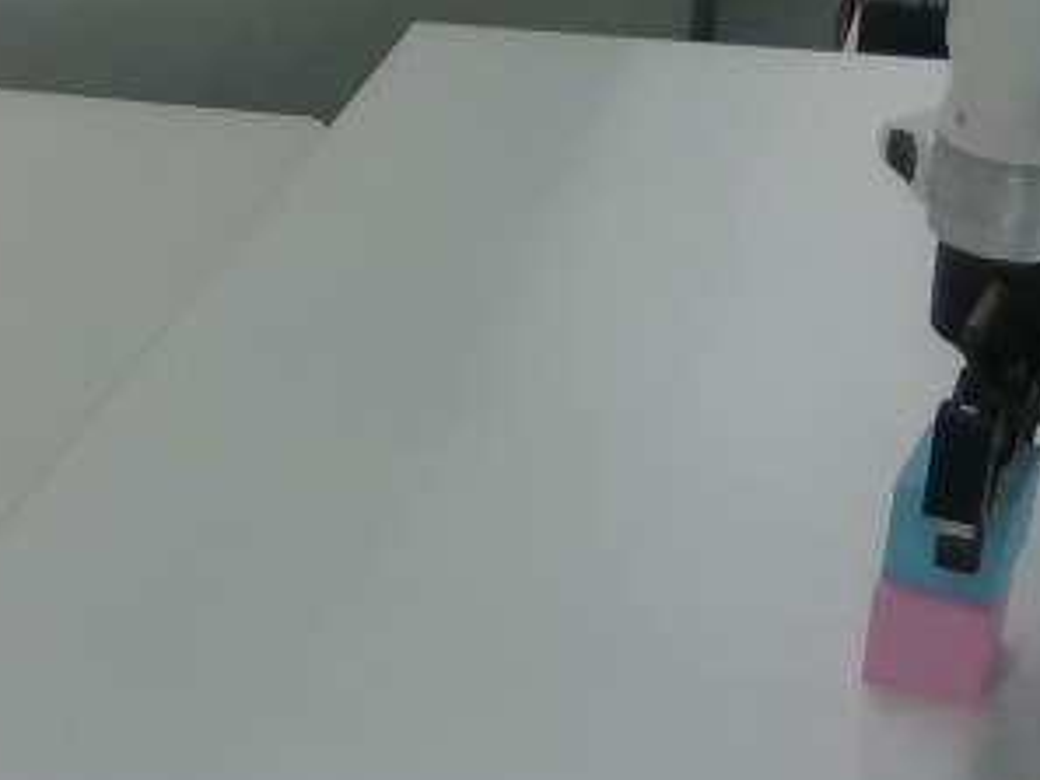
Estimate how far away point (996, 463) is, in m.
1.030
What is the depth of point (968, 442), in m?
1.000
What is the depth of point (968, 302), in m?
0.997
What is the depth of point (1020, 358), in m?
1.000
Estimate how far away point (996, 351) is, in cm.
100.1
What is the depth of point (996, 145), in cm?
93.9
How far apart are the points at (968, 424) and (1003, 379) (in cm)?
3.3
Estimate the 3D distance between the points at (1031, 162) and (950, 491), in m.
0.170
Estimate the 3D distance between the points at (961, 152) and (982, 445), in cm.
13.7
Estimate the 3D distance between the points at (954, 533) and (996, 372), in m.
0.085
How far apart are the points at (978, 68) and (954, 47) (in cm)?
1.8
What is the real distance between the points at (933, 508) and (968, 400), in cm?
5.4
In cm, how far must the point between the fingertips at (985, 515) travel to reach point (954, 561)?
5.8
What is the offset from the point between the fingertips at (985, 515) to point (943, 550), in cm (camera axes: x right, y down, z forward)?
-3.5, 1.9, -4.3
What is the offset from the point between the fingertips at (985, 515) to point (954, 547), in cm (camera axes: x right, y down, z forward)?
-3.1, 1.8, -4.8
